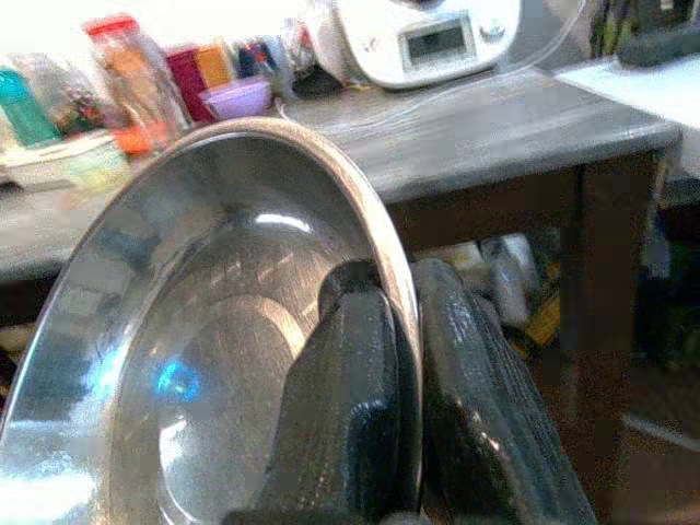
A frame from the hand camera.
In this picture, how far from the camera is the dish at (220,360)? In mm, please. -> 160 millimetres
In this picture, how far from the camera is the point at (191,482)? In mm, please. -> 149 millimetres
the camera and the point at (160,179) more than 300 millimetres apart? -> no
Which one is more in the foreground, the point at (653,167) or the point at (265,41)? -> the point at (653,167)
